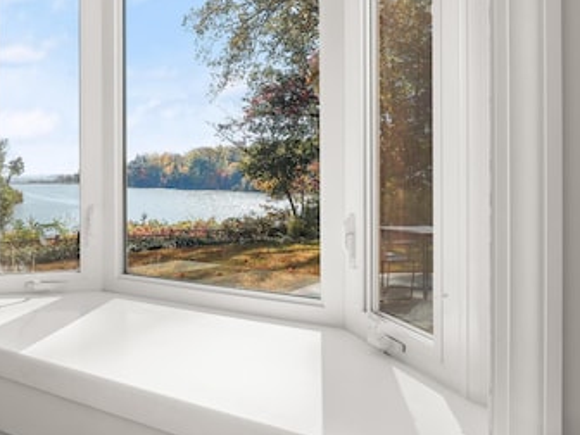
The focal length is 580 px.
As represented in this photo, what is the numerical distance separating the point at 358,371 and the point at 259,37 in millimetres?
886

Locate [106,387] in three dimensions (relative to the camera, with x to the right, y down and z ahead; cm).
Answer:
(-35, 32, 108)

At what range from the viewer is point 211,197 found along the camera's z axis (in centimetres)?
167

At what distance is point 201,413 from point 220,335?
1.40 feet

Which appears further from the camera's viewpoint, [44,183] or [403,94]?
[44,183]

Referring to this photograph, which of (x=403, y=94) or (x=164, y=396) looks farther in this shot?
(x=403, y=94)

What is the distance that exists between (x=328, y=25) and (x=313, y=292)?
67 cm

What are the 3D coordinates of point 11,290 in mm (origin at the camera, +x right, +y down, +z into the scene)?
(-907, 243, 1784)

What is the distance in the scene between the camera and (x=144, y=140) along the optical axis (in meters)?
1.77

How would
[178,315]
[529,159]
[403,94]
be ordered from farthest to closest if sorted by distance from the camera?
[178,315], [403,94], [529,159]

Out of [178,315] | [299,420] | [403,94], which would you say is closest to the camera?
[299,420]

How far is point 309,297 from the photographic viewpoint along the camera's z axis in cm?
154

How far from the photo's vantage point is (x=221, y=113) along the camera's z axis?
5.28ft

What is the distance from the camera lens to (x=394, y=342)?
124 cm

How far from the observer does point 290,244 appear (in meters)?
1.56

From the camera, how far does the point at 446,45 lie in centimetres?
107

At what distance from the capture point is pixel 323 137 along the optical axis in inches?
57.1

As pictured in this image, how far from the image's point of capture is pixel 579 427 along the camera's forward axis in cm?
77

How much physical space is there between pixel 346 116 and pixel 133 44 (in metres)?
0.79

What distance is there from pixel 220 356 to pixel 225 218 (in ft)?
1.66

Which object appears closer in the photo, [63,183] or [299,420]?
[299,420]

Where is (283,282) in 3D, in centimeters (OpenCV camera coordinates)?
(-2, 17, 158)

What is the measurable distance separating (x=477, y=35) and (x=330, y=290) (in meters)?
0.72
